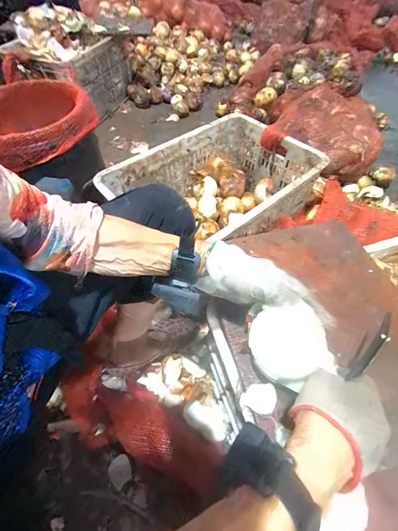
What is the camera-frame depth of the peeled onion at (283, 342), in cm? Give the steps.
Opposite edges: (287, 305), (287, 382)
Actual span across the view ≈ 9.4 cm
Apparent span = 382 - 305 = 77 px
Focal length ≈ 250 px
Distance = focal length * actual span / apparent span = 250 * 9.4 / 77 = 30.5 cm
